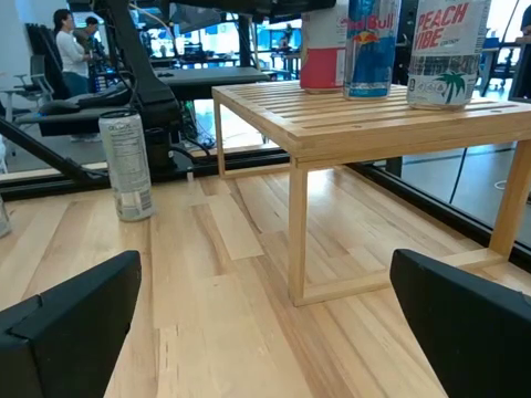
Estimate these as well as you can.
- If a vertical crop line were drawn between the blue can near x=373, y=16 and the tall white can near x=120, y=123, which side, left or right, should you keep to retain the tall white can near x=120, y=123?
- Left
- If you cut out the tall white can near x=120, y=123 and the blue can near x=373, y=16 and pasted them in a row reversing their left-to-right order, which would be leftmost, the tall white can near x=120, y=123 or the blue can near x=373, y=16?
- The blue can
